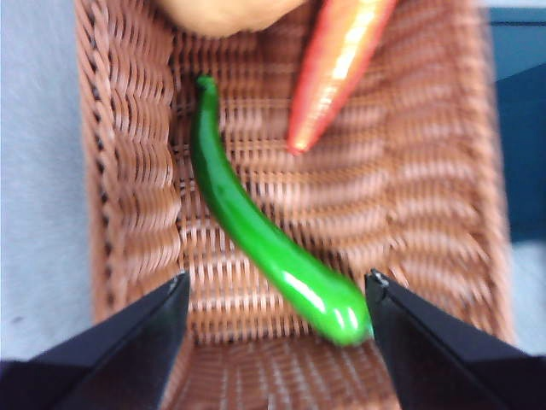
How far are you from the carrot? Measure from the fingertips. 12.8 centimetres
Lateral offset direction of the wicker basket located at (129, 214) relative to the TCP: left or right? left
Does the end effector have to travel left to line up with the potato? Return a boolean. true
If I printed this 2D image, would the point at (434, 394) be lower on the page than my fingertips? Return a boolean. true
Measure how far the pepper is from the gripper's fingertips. 6.6 centimetres
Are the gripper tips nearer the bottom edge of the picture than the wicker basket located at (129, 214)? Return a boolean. true
